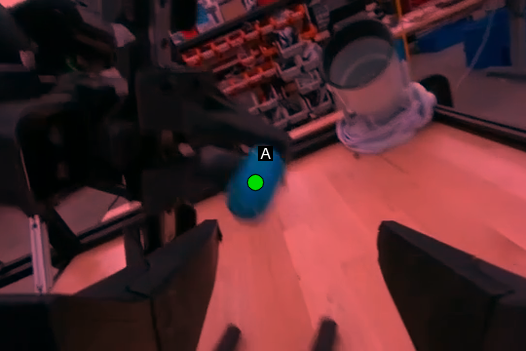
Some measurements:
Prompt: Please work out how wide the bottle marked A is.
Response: That'd be about 2.0 cm.

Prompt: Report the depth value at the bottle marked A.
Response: Maybe 12.6 cm.

